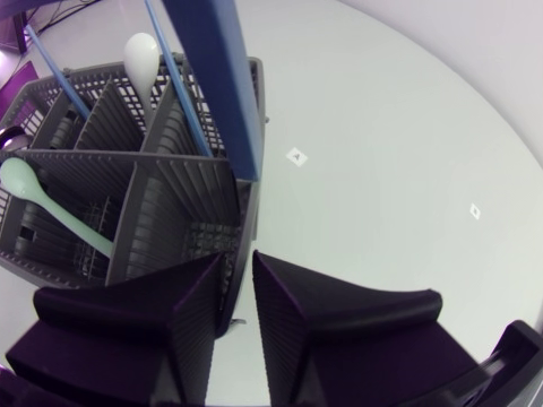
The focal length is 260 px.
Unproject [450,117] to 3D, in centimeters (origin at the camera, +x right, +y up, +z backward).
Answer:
(26.6, 11.9, -29.3)

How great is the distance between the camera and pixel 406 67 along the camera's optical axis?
1.060ft

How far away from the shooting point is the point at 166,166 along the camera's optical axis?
12.0 cm

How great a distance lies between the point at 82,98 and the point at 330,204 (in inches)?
9.34

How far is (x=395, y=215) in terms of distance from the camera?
234 mm

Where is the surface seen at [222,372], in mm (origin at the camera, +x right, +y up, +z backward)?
(-36, -141, -177)

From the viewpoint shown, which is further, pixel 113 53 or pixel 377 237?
pixel 113 53

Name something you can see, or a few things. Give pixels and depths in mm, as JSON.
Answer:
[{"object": "white spoon", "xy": [141, 55], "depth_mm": 126}, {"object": "pale green spoon", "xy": [43, 198], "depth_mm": 117}]

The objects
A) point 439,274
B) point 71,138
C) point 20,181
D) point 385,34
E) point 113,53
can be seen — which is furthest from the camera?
point 385,34

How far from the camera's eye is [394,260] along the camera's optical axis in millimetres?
219

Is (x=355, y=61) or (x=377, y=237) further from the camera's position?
(x=355, y=61)

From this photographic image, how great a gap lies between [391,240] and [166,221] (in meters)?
0.197

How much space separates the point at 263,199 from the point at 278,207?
0.016 metres

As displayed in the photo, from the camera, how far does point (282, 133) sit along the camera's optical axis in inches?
10.19

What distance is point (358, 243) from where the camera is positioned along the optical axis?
0.223m

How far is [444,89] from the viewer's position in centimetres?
31.5

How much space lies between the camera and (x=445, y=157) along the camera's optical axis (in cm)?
26.5

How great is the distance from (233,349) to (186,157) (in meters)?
0.159
